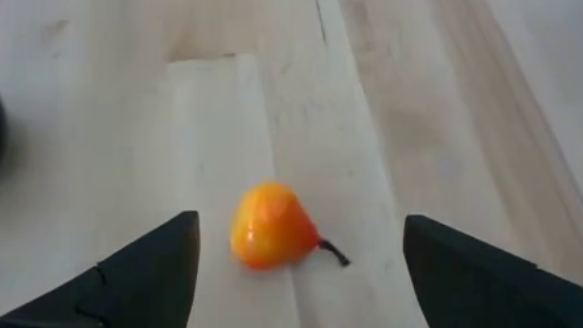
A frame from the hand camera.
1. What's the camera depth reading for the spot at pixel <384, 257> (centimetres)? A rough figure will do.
Estimated at 17 cm.
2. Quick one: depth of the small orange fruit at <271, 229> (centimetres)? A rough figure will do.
About 15 cm.
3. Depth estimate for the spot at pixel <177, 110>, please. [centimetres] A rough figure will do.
Its depth is about 19 cm.
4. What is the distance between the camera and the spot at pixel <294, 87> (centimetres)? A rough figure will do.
20 cm.
